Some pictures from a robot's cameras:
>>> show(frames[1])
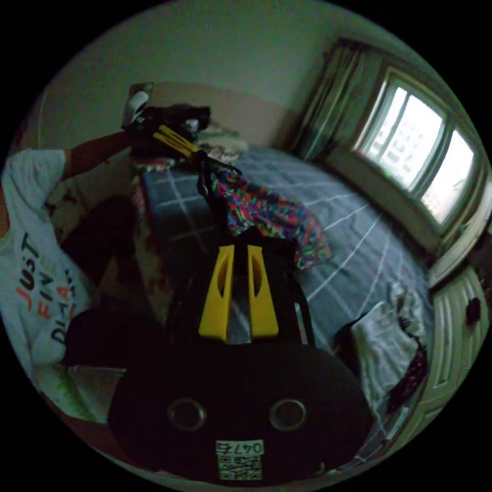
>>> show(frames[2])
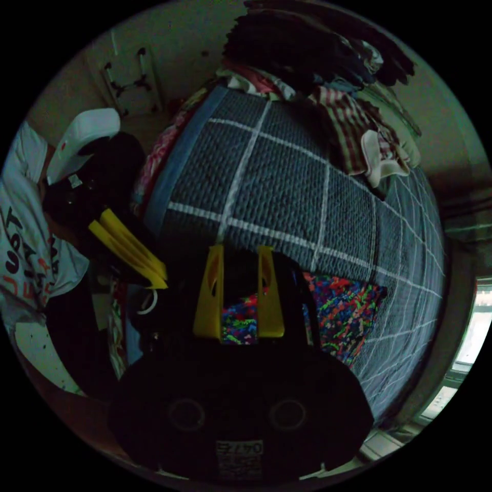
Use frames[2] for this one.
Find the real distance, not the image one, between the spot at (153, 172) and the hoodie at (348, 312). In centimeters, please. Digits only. 58.1
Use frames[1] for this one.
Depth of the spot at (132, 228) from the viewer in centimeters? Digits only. 50.3
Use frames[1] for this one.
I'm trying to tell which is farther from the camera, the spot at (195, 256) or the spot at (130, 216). spot at (130, 216)
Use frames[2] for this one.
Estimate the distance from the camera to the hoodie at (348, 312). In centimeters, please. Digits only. 29.9
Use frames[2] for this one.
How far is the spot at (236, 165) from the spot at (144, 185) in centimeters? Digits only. 20.8
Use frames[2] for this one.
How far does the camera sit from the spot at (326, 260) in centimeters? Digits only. 29.7
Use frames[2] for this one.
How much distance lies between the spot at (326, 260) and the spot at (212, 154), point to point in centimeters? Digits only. 34.2
